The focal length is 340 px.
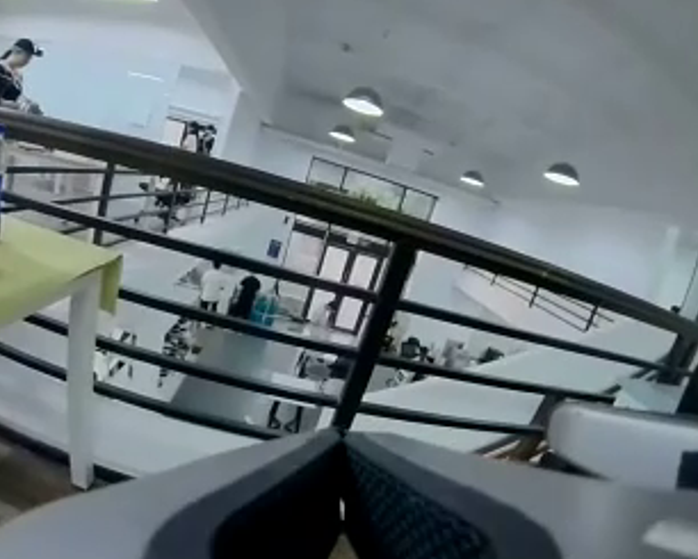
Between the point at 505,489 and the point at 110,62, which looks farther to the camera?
the point at 110,62

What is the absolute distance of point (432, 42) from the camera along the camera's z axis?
12.433ft

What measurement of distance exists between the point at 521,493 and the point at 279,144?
771.0 centimetres

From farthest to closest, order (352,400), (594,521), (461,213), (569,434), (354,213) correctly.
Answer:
(461,213) > (352,400) > (354,213) > (569,434) > (594,521)

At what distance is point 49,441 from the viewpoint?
0.805 m

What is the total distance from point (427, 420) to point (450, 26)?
4271mm

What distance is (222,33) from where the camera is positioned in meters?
2.814

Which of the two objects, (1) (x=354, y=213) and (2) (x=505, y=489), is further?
(1) (x=354, y=213)

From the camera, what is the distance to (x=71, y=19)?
358.8 cm

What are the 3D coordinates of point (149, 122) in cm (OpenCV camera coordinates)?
(-298.5, -236.2, 440.2)

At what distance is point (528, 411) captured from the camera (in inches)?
118.33

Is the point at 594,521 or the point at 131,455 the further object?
the point at 131,455

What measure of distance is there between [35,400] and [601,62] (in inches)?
214.17

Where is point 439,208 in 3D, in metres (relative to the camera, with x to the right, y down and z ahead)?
(2.087, -1.621, 7.746)

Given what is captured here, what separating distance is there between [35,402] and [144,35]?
557.5 centimetres

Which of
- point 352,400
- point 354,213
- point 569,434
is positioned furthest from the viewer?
point 352,400

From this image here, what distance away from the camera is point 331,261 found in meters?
7.835

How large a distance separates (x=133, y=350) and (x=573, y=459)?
3.525 ft

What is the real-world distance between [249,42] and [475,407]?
14.734 ft

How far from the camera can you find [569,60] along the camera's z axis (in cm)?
329.9

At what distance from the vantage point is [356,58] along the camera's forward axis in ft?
14.746

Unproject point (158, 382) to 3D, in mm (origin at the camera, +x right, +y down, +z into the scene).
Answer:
(-2298, 1276, 3775)

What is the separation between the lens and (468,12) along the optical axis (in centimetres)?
312.5
